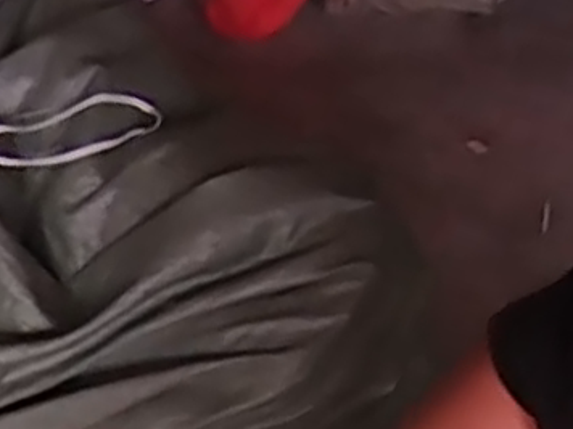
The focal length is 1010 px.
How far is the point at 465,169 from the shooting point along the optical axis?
1.561m

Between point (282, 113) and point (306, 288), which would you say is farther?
point (282, 113)

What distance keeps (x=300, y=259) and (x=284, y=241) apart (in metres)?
0.026

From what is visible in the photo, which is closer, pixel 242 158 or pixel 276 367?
pixel 276 367

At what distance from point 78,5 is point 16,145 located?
317mm

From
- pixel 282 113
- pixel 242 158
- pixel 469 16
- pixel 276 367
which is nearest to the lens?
pixel 276 367

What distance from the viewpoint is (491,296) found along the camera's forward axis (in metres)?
1.426

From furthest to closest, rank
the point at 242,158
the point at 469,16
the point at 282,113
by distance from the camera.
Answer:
the point at 469,16 > the point at 282,113 > the point at 242,158

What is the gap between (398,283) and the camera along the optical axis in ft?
3.524

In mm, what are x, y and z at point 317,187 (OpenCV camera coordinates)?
(32, -28, 1035)

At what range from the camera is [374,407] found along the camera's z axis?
1.084 metres

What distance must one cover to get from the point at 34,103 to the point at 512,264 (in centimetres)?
68.8

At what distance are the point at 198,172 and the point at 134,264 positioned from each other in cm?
14.0

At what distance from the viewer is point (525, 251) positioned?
1.441 metres

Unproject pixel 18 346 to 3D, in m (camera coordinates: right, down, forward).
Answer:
(-0.271, 0.134, 1.008)

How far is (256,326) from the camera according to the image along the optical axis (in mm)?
987

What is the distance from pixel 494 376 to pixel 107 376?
675 millimetres

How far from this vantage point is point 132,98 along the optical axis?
3.958ft

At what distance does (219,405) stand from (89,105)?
41.7 cm

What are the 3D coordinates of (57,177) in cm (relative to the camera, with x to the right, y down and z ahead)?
(-27.4, -4.4, 119.2)

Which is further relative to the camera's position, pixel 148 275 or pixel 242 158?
pixel 242 158

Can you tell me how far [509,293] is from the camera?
142.9cm

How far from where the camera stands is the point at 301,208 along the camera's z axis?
1014mm
